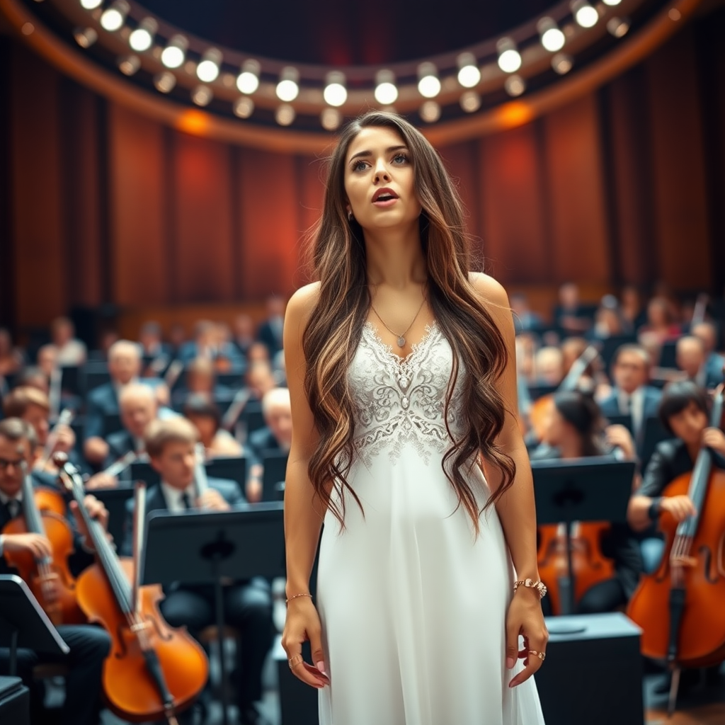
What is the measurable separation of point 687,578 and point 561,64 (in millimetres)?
8677

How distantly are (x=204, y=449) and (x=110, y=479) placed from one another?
675mm

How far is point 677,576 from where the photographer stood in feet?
9.78

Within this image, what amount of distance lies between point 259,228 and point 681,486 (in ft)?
35.8

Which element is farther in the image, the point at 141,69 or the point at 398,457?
the point at 141,69

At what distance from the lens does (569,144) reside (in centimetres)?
1223

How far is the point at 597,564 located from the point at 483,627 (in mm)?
2138

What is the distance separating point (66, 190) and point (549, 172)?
653cm

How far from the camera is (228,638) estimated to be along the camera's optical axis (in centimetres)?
342

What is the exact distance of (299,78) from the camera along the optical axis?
11.5 m

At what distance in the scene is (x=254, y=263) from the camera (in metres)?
13.5

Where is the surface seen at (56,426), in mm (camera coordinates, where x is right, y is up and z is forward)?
(-1732, -362, 5066)

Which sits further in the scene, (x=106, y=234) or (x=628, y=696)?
(x=106, y=234)

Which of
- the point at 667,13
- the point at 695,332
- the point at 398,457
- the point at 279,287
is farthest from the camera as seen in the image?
the point at 279,287

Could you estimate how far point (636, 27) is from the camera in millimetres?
9312

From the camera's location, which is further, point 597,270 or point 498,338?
point 597,270

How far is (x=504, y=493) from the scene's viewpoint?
1614mm

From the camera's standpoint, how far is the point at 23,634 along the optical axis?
2564 millimetres

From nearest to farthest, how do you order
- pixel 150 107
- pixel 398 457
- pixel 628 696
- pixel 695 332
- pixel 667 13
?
pixel 398 457, pixel 628 696, pixel 695 332, pixel 667 13, pixel 150 107

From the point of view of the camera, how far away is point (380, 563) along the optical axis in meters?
1.55

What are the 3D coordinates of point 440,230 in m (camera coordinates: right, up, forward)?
(0.14, 0.24, 1.65)

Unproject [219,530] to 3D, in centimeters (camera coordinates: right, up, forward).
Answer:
(-48, -56, 297)

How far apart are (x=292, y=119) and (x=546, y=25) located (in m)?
3.77
